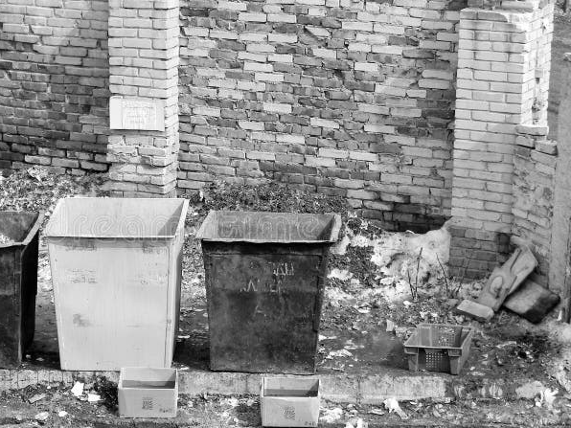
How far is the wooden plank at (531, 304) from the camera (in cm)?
860.9
